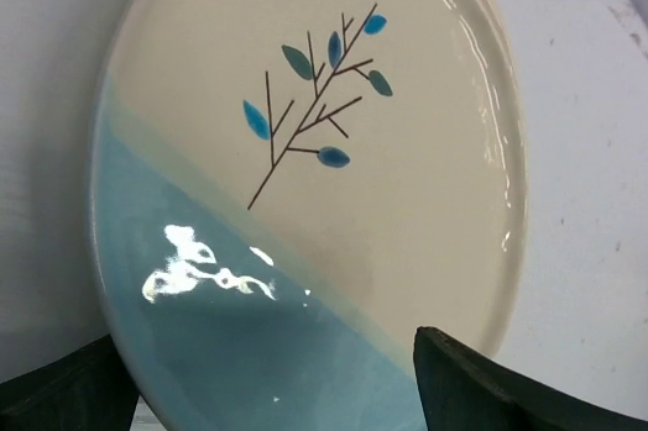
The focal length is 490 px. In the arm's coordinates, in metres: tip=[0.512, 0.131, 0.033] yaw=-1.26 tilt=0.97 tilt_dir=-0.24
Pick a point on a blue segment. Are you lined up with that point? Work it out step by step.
Blue segment: pixel (257, 122)
Where the gripper would land if lowered vertically: (251, 329)
Error right in the picture ≈ 0.004 m
Error up in the picture ≈ 0.068 m
Picture right, in the arm's axes = (cos(yaw), sin(yaw)) = (cos(-1.26), sin(-1.26)) = (0.306, -0.952)
Picture up, in the arm's axes = (-sin(yaw), cos(yaw)) = (0.952, 0.306)
Move = error right × picture right + error up × picture up = 0.004 × (0.306, -0.952) + 0.068 × (0.952, 0.306) = (0.066, 0.017) m
Goal = tip + move = (0.512, 0.131) + (0.066, 0.017) = (0.578, 0.148) m
Length of the move = √(0.066² + 0.017²) = 0.068 m
Lined up (within 0.02 m)? 0.068 ≥ 0.02, so no
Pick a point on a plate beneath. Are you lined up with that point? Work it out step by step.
Plate beneath: pixel (309, 157)
Where the gripper would land if lowered vertically: (251, 329)
Error right in the picture ≈ 0.026 m
Error up in the picture ≈ 0.059 m
Picture right, in the arm's axes = (cos(yaw), sin(yaw)) = (cos(-1.26), sin(-1.26)) = (0.306, -0.952)
Picture up, in the arm's axes = (-sin(yaw), cos(yaw)) = (0.952, 0.306)
Move = error right × picture right + error up × picture up = 0.026 × (0.306, -0.952) + 0.059 × (0.952, 0.306) = (0.064, -0.007) m
Goal = tip + move = (0.512, 0.131) + (0.064, -0.007) = (0.576, 0.124) m
Length of the move = √(0.064² + (-0.007)²) = 0.064 m
Lined up (within 0.02 m)? 0.064 ≥ 0.02, so no
